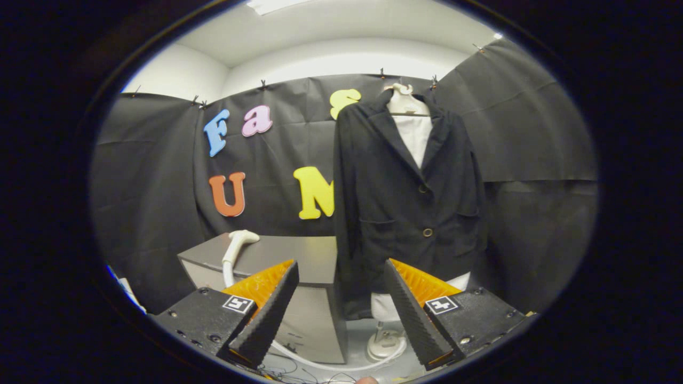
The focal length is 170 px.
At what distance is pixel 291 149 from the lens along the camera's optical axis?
2.826 feet

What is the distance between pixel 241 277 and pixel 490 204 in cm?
94.0

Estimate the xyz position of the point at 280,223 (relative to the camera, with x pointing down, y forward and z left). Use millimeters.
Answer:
(182, 907, 370)

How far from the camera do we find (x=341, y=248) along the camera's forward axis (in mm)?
469

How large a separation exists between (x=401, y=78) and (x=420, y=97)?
702 millimetres

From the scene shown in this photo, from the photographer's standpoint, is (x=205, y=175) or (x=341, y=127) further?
(x=205, y=175)

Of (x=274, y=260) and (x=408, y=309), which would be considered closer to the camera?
(x=408, y=309)

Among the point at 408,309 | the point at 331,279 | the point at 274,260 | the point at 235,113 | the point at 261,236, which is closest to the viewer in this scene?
the point at 408,309

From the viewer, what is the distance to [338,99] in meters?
0.85

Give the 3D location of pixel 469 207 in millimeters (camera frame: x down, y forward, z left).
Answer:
(41, 388, -345)

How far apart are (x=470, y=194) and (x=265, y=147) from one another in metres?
0.97

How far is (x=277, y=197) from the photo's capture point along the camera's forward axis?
0.89 metres

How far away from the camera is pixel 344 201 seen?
474mm

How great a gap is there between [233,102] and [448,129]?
1228mm

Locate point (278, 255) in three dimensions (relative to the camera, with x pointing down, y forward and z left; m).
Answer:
(0.206, 0.454, 0.202)

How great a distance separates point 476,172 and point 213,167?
1.31 meters

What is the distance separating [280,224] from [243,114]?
82.3 centimetres

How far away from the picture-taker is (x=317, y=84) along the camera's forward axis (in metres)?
0.83

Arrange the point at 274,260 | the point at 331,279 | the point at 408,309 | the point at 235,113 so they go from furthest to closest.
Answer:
the point at 235,113
the point at 274,260
the point at 331,279
the point at 408,309

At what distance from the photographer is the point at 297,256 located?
45.4 centimetres

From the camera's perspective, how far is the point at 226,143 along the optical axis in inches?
32.31

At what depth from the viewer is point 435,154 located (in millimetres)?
398
